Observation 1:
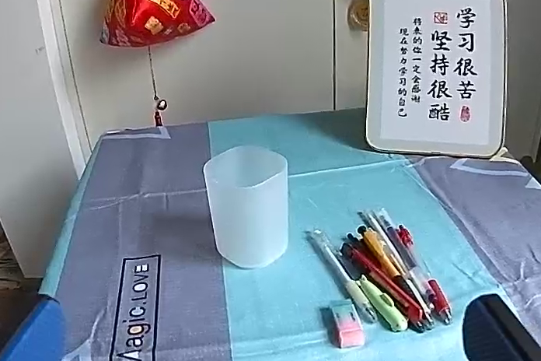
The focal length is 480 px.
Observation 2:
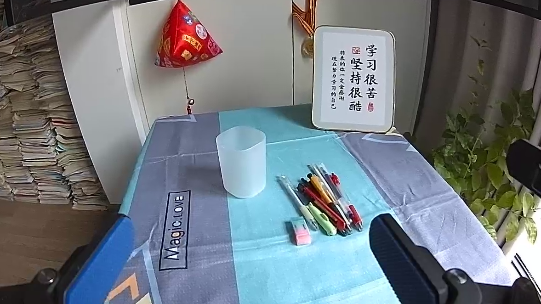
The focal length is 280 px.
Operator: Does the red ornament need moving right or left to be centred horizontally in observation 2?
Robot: Right.
